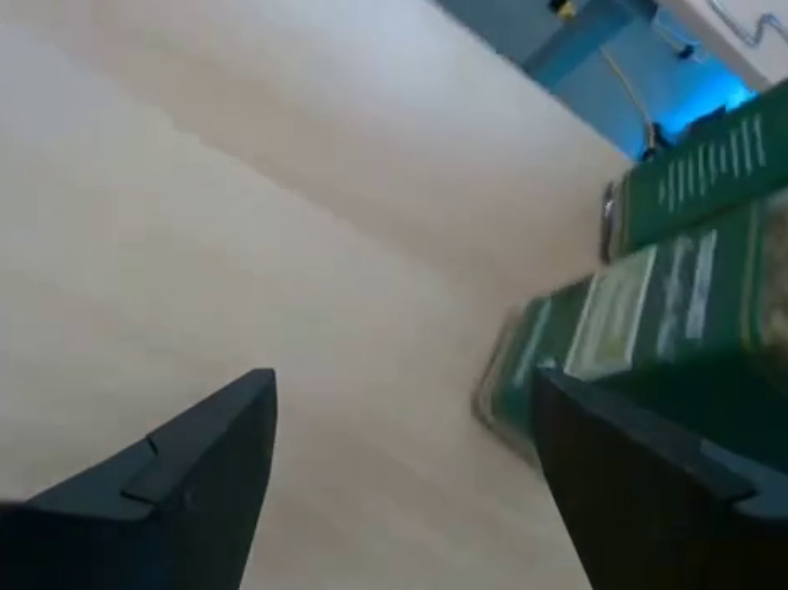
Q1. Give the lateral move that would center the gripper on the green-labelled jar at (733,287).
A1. right: 5.9 centimeters

